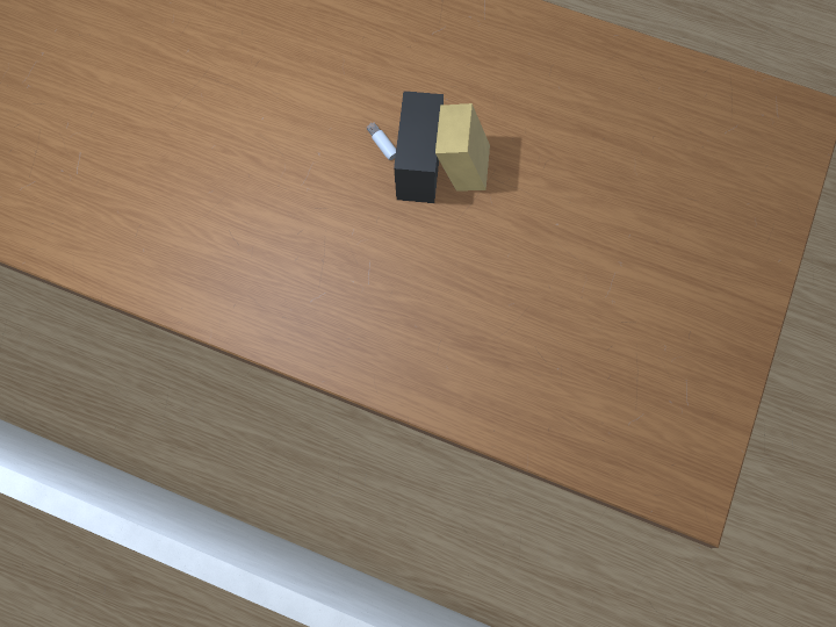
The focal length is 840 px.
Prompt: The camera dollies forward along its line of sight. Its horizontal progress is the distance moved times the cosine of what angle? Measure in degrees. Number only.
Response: 73

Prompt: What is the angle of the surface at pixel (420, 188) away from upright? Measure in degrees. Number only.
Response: 0

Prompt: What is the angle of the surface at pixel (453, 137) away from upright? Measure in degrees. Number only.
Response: 74

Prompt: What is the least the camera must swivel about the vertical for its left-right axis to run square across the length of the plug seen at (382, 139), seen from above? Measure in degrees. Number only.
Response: 32

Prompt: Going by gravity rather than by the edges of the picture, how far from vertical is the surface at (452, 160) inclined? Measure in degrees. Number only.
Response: 0

